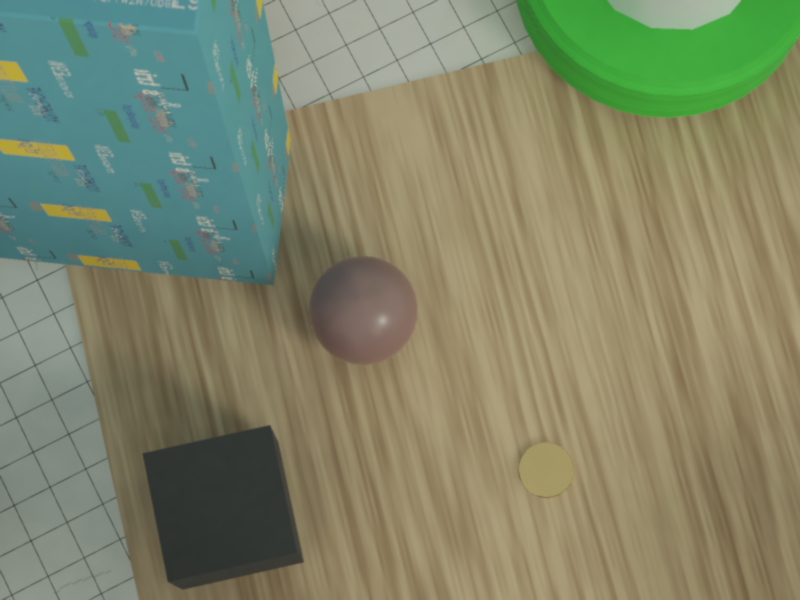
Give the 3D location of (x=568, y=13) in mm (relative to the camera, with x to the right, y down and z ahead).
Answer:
(62, -105, 705)

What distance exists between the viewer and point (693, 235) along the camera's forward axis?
0.724 m

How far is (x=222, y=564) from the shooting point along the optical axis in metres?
0.653

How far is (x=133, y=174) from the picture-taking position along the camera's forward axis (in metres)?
0.581

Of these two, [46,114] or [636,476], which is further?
[636,476]

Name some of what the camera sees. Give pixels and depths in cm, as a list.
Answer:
- block (222, 508): 65.7 cm

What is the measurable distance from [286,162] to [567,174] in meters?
0.107

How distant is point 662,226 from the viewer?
72.4 cm

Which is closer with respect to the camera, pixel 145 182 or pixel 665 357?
pixel 145 182

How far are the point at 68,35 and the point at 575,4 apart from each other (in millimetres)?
288

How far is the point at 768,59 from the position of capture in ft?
2.309

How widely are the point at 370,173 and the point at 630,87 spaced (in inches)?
4.08

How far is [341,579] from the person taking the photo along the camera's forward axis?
2.287 ft

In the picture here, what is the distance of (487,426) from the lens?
2.325ft

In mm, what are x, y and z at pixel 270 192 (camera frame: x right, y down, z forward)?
(-45, -38, 669)

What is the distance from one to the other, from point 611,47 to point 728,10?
0.045m

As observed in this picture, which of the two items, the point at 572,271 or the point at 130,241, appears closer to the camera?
the point at 130,241

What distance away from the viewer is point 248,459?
2.168 ft
